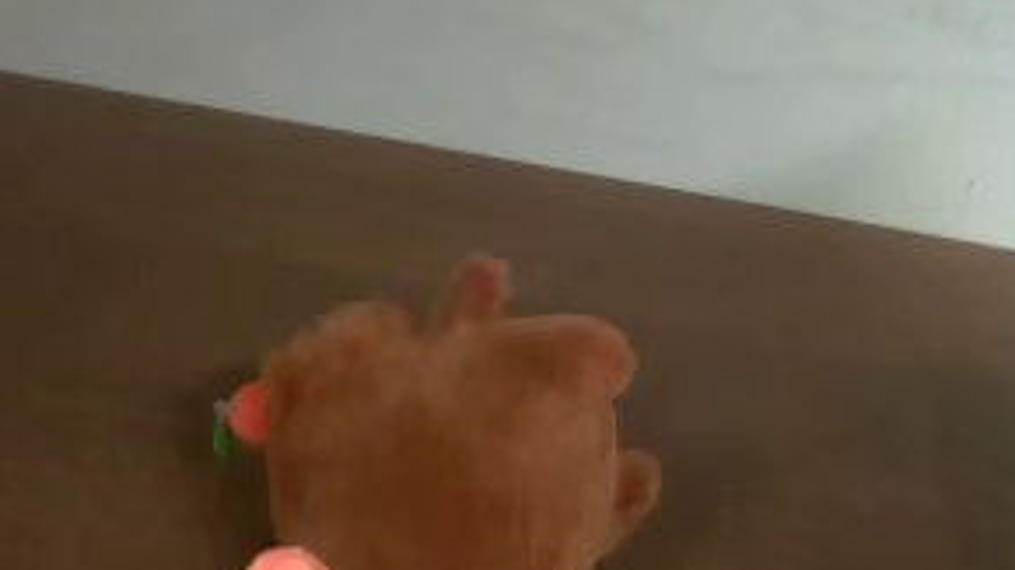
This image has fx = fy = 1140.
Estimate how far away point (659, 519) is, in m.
0.39
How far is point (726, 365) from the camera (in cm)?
47.8
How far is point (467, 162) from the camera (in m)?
0.61
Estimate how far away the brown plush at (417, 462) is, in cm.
30.4
